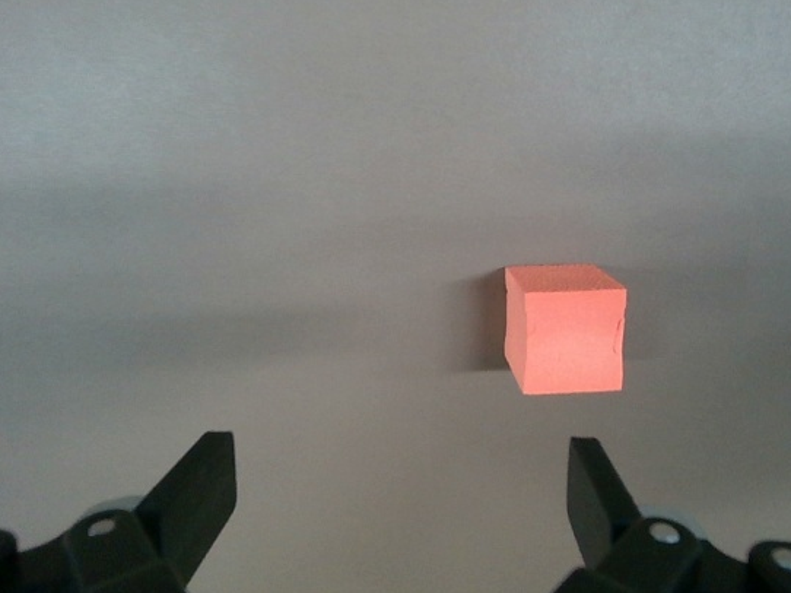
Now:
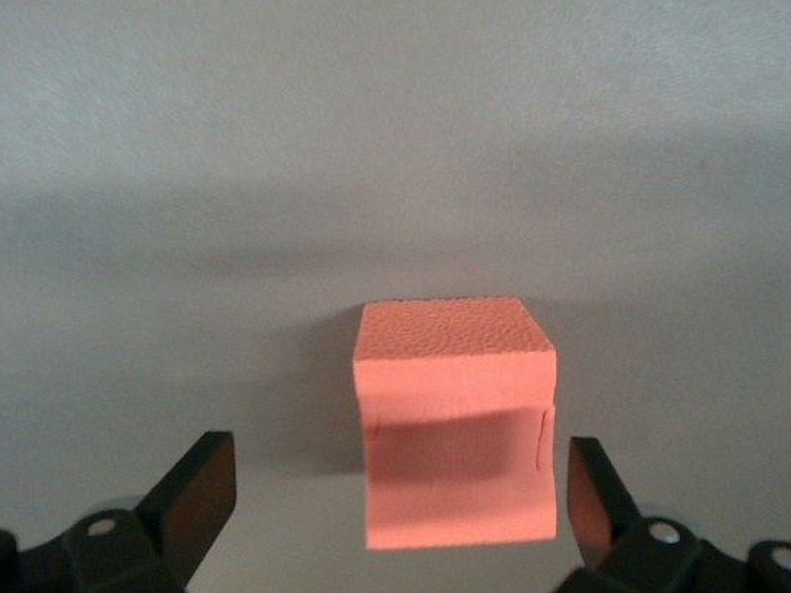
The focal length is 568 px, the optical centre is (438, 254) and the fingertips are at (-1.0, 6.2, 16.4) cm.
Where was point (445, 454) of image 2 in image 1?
[567, 344]
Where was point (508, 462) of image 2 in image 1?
[599, 348]
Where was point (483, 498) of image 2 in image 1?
[586, 367]
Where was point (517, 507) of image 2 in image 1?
[603, 372]
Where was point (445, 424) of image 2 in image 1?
[568, 328]
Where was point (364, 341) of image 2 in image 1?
[521, 285]
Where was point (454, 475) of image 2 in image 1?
[571, 355]
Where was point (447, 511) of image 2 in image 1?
[568, 374]
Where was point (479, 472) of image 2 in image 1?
[584, 354]
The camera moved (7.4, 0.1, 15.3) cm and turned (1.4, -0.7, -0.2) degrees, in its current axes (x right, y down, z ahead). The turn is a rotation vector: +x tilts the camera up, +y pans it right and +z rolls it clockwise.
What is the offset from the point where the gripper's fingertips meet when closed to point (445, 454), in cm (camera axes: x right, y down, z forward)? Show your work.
Match in image 1: (567, 344)
Lens distortion: small
Without the rotation = (567, 344) rotated by (-1.4, 0.7, 0.2) degrees = (575, 359)
Disparity in x = 575 − 445 = 130 px
Pixels from centre = 575 − 438 = 137 px
Depth = (focal length × move right − pixels from centre × move ahead) / disparity = (568 × 7.4 − 137 × 15.3) / 130 = (4203.2 − 2096.1) / 130 = 2107.1 / 130 = 16.2 cm
Right of the camera = (x − centre x) × depth / focal length = (445 − 438) × 16.2 / 568 = 0.2 cm
Down from the camera = (y − centre y) × depth / focal length = (454 − 254) × 16.2 / 568 = 5.7 cm
From the fingertips = (right, down, depth) − fingertips = (0.2, 5.7, 16.2) − (-1.0, 6.2, 16.4) = (1.2, -0.5, -0.2) cm
If I closed now, would that point be between the fingertips? yes
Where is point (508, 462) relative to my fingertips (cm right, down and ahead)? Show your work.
Match in image 1: (599, 348)
Lens distortion: small
Without the rotation = (599, 348) rotated by (-1.4, 0.7, 0.2) degrees = (607, 363)
Disparity in x = 607 − 508 = 99 px
Pixels from centre = 607 − 438 = 169 px
Depth = (focal length × move right − pixels from centre × move ahead) / disparity = (568 × 7.4 − 169 × 15.3) / 99 = (4203.2 − 2585.7) / 99 = 1617.5 / 99 = 16.3 cm
Right of the camera = (x − centre x) × depth / focal length = (508 − 438) × 16.3 / 568 = 2.0 cm
Down from the camera = (y − centre y) × depth / focal length = (462 − 254) × 16.3 / 568 = 6.0 cm
From the fingertips = (right, down, depth) − fingertips = (2.0, 6.0, 16.3) − (-1.0, 6.2, 16.4) = (3.0, -0.2, -0.1) cm
If I closed now, would that point be between the fingertips? maybe
